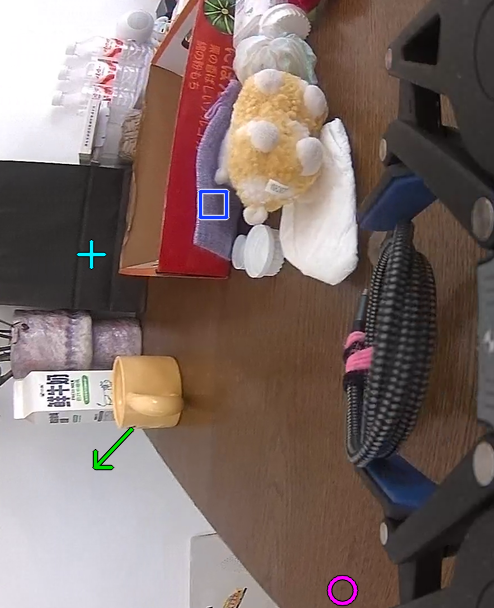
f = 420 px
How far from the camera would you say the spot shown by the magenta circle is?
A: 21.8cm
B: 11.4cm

A: 21.8cm

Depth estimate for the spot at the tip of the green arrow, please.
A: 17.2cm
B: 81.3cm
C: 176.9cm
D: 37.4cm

B: 81.3cm

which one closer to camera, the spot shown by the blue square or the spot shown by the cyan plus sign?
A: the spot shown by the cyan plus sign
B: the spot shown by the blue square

B: the spot shown by the blue square

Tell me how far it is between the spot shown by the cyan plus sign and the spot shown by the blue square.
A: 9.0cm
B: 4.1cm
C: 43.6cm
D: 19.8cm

C: 43.6cm

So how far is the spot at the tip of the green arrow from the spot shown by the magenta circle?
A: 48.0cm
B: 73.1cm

B: 73.1cm

